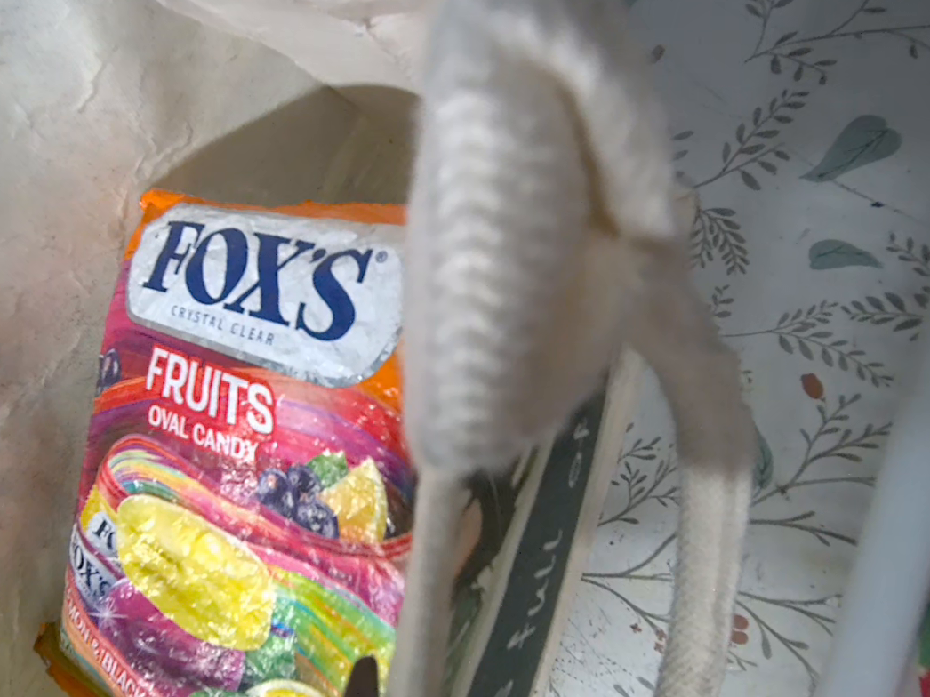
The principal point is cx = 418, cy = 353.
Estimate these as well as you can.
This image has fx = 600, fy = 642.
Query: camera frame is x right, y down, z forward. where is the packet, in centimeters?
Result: -3.5, 3.4, 14.1
